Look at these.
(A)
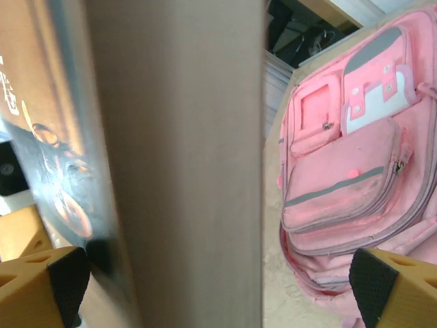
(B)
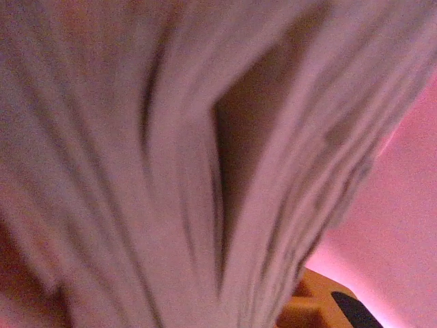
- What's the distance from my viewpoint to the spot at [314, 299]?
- 5.9 cm
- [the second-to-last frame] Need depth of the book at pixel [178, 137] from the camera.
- 7.1 cm
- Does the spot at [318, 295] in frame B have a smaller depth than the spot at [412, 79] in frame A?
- yes
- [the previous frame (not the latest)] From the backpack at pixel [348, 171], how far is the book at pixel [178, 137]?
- 33.9 cm
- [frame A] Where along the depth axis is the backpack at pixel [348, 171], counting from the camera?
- 35.4 cm
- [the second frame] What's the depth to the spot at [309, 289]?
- 6.2 cm
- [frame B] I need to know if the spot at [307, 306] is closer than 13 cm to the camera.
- yes
